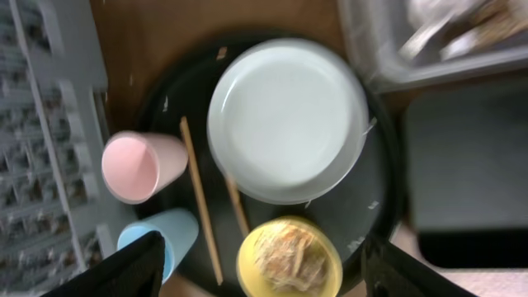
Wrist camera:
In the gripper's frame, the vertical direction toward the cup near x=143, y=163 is down.
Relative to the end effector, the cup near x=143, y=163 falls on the left.
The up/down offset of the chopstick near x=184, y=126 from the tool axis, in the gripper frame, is 55 mm down.
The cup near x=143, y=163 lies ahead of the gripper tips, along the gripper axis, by 222 mm.
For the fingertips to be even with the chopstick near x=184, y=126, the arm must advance 275 mm.
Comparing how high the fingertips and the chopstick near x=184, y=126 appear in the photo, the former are lower.
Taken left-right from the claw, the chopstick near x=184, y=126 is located 108 mm to the left.
